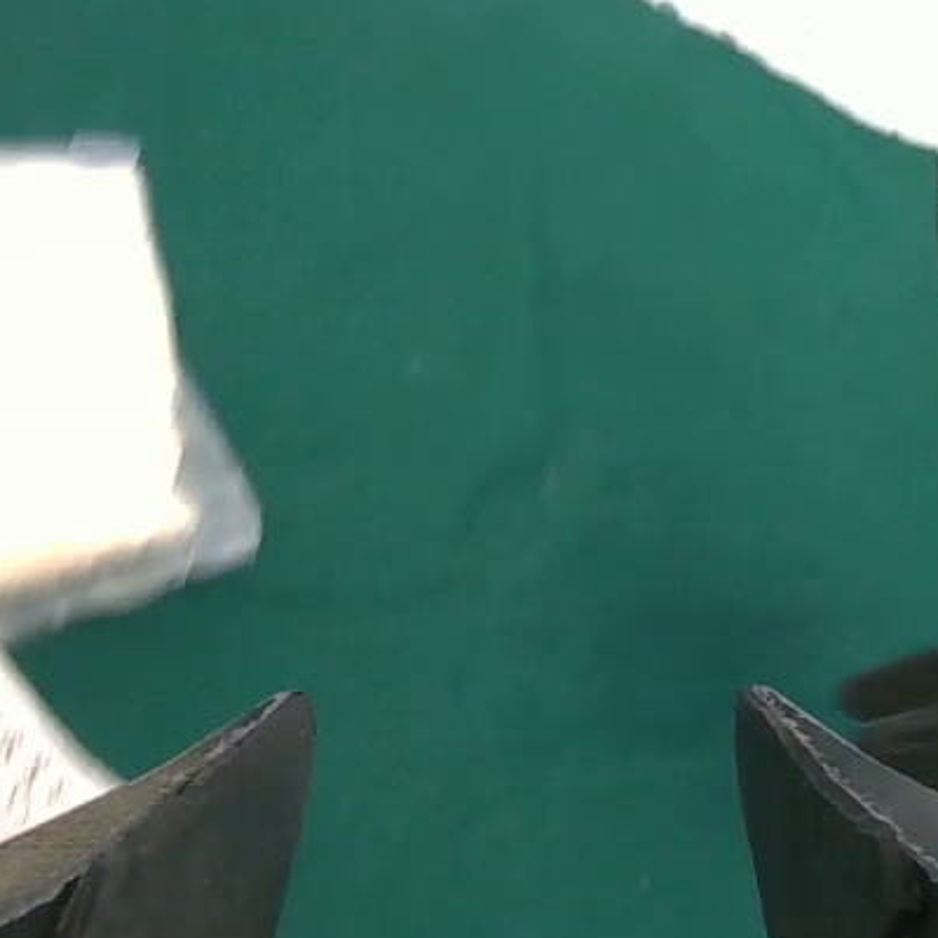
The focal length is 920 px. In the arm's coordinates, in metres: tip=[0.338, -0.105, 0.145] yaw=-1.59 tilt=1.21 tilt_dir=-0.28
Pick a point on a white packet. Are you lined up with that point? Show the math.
White packet: pixel (31, 472)
Spot straight below the gripper: (264, 748)
Gap right in the picture ≈ -0.067 m
Gap up in the picture ≈ 0.062 m
Picture right, in the arm's axes = (cos(yaw), sin(yaw)) = (cos(-1.59), sin(-1.59)) = (-0.019, -1.000)
Picture up, in the arm's axes = (-sin(yaw), cos(yaw)) = (1.000, -0.019)
Move = gap right · picture right + gap up · picture up = -0.067 · (-0.019, -1.000) + 0.062 · (1.000, -0.019) = (0.063, 0.066) m
Goal = tip + move = (0.338, -0.105) + (0.063, 0.066) = (0.401, -0.039) m
Length of the move = √(0.063² + 0.066²) = 0.091 m
Lined up (within 0.02 m)? 0.091 ≥ 0.02, so no
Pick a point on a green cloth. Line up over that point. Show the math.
Green cloth: pixel (568, 343)
Spot straight below the gripper: (264, 748)
Gap right in the picture ≈ 0.102 m
Gap up in the picture ≈ 0.158 m
Picture right, in the arm's axes = (cos(yaw), sin(yaw)) = (cos(-1.59), sin(-1.59)) = (-0.019, -1.000)
Picture up, in the arm's axes = (-sin(yaw), cos(yaw)) = (1.000, -0.019)
Move = gap right · picture right + gap up · picture up = 0.102 · (-0.019, -1.000) + 0.158 · (1.000, -0.019) = (0.156, -0.105) m
Goal = tip + move = (0.338, -0.105) + (0.156, -0.105) = (0.494, -0.210) m
Length of the move = √(0.156² + (-0.105)²) = 0.188 m
Already lined up (within 0.02 m)? 0.188 ≥ 0.02, so no
